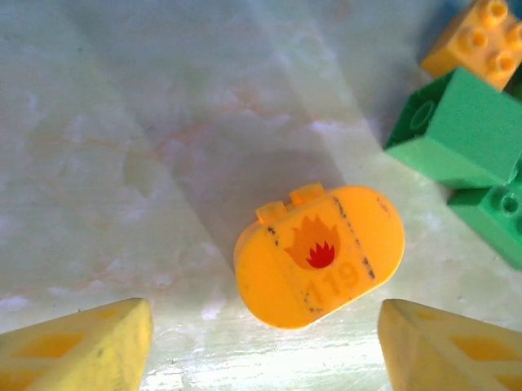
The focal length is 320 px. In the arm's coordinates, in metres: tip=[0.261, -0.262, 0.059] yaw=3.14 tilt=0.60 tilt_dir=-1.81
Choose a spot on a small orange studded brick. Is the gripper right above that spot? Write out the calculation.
Small orange studded brick: pixel (481, 41)
Going straight down, the gripper lands at: (258, 285)
Error right in the picture ≈ 0.094 m
Error up in the picture ≈ 0.098 m
Picture right, in the arm's axes = (cos(yaw), sin(yaw)) = (cos(3.14), sin(3.14)) = (-1.000, 0.002)
Picture up, in the arm's axes = (-sin(yaw), cos(yaw)) = (-0.002, -1.000)
Move = error right · picture right + error up · picture up = 0.094 · (-1.000, 0.002) + 0.098 · (-0.002, -1.000) = (-0.094, -0.098) m
New position = tip + move = (0.261, -0.262) + (-0.094, -0.098) = (0.167, -0.360) m
Length of the move = √((-0.094)² + (-0.098)²) = 0.136 m
Lined up (within 0.02 m)? 0.136 ≥ 0.02, so no
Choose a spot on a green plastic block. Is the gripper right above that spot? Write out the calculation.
Green plastic block: pixel (457, 130)
Going straight down, the gripper lands at: (258, 285)
Error right in the picture ≈ 0.075 m
Error up in the picture ≈ 0.056 m
Picture right, in the arm's axes = (cos(yaw), sin(yaw)) = (cos(3.14), sin(3.14)) = (-1.000, 0.002)
Picture up, in the arm's axes = (-sin(yaw), cos(yaw)) = (-0.002, -1.000)
Move = error right · picture right + error up · picture up = 0.075 · (-1.000, 0.002) + 0.056 · (-0.002, -1.000) = (-0.075, -0.056) m
New position = tip + move = (0.261, -0.262) + (-0.075, -0.056) = (0.186, -0.318) m
Length of the move = √((-0.075)² + (-0.056)²) = 0.094 m
Lined up (within 0.02 m)? 0.094 ≥ 0.02, so no
